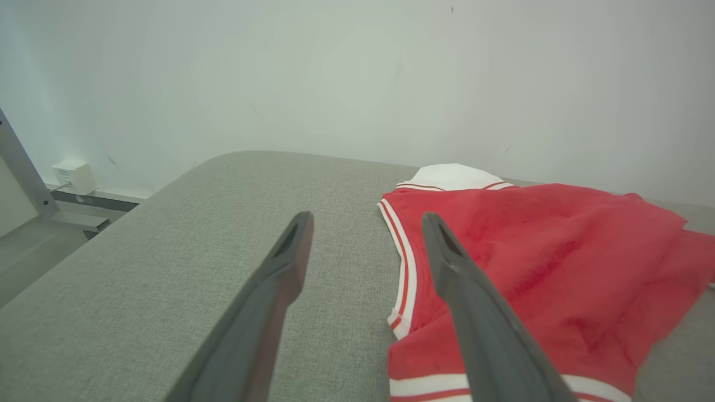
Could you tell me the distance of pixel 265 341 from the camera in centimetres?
6.6

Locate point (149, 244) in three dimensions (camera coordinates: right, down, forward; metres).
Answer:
(-0.213, 0.033, 0.268)

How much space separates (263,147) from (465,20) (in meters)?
0.501

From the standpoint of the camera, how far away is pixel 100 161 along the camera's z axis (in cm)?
75.2

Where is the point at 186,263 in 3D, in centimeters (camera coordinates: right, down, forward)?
(-15.9, 4.8, 24.6)

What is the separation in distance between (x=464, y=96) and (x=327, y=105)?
0.944ft

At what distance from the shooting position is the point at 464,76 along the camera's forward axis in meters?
0.530

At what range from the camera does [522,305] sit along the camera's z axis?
0.212 meters

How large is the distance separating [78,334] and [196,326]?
0.284 feet

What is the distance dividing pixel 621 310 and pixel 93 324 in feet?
1.376

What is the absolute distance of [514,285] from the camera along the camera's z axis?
0.228 meters

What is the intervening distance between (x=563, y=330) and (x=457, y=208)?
150 millimetres

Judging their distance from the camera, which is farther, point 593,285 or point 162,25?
point 162,25

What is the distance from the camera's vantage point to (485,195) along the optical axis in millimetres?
314

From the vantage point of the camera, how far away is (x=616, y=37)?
0.460 meters

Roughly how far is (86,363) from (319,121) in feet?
1.800

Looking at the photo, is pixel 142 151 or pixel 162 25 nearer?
pixel 162 25

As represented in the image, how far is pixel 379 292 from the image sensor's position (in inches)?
8.89

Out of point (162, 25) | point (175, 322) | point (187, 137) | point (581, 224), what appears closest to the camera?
point (175, 322)

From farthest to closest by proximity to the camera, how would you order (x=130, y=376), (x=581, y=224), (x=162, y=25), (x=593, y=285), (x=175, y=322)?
(x=162, y=25) → (x=581, y=224) → (x=593, y=285) → (x=175, y=322) → (x=130, y=376)

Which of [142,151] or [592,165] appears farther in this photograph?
[142,151]

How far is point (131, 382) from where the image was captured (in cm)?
16.3

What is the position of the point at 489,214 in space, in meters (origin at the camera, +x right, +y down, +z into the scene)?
(0.144, 0.002, 0.297)
